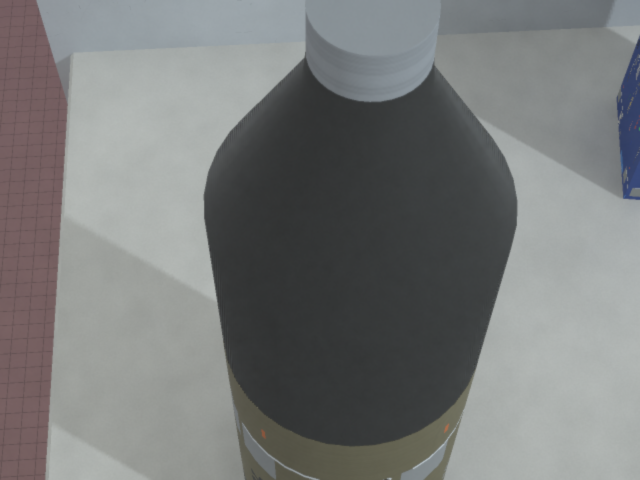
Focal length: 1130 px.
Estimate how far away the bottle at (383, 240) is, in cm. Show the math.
True size ≈ 8.3 cm
Edges: (208, 240), (512, 240)
Apparent size = 512 − 208 = 304 px
Depth = focal length × true size / apparent size = 1130 × 8.3 / 304 = 30.9 cm
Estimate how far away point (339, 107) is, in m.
0.26
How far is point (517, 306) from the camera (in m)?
0.56
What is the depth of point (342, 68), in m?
0.25
